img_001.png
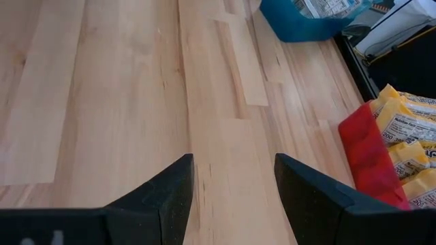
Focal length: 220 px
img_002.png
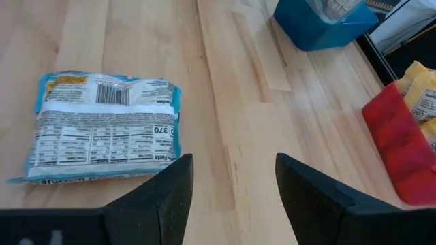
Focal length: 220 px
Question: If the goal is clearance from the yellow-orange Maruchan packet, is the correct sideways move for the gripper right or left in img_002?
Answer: left

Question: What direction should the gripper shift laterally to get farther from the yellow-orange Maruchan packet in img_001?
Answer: left

